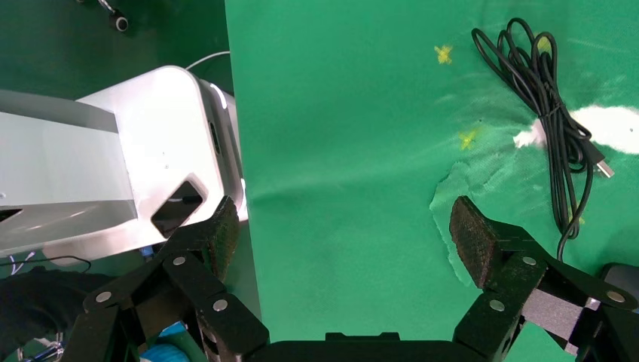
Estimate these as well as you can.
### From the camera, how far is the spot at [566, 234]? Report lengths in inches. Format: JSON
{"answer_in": 8.9}

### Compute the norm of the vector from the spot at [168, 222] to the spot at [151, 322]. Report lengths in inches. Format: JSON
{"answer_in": 32.3}

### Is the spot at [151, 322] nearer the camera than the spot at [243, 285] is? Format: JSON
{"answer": true}

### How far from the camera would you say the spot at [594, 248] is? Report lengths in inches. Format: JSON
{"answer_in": 9.2}

